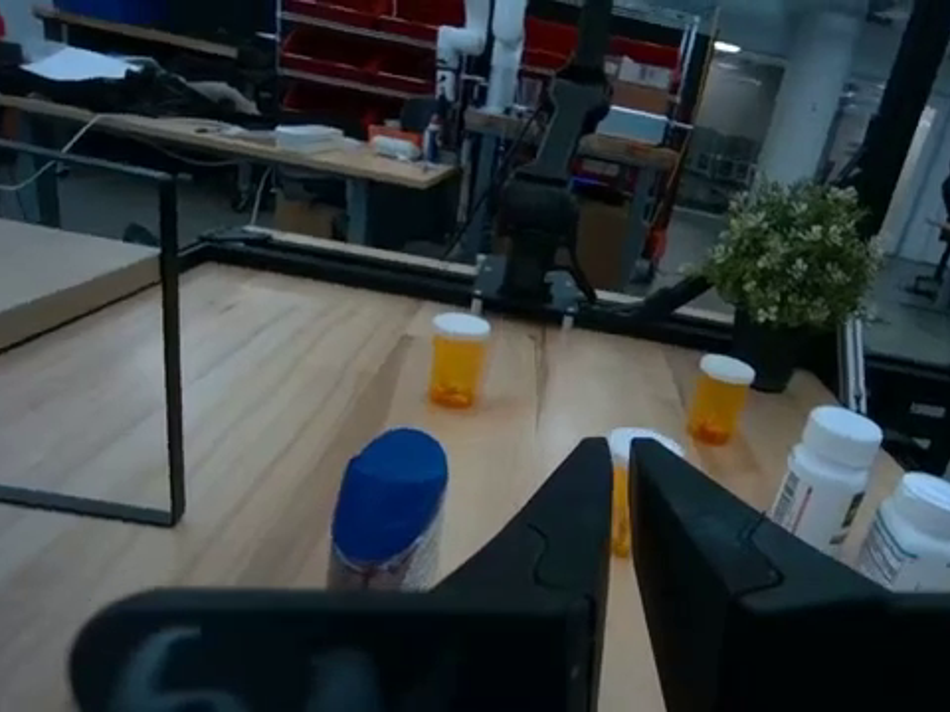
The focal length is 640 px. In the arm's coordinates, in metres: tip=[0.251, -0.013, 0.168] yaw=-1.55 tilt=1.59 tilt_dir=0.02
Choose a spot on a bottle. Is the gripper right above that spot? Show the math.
Bottle: at (832, 457)
Where the gripper would land: below the image
Gap right in the image ≈ 0.172 m
Gap up in the image ≈ 0.252 m
Image right, in the arm's axes = (cos(yaw), sin(yaw)) = (cos(-1.55), sin(-1.55)) = (0.021, -1.000)
Image up, in the arm's axes = (-sin(yaw), cos(yaw)) = (1.000, 0.021)
Move = gap right × image right + gap up × image up = 0.172 × (0.021, -1.000) + 0.252 × (1.000, 0.021) = (0.256, -0.167) m
New position = tip + move = (0.251, -0.013) + (0.256, -0.167) = (0.507, -0.180) m
Distance to move = √(0.256² + (-0.167)²) = 0.306 m
Lined up (within 0.02 m)? 0.306 ≥ 0.02, so no
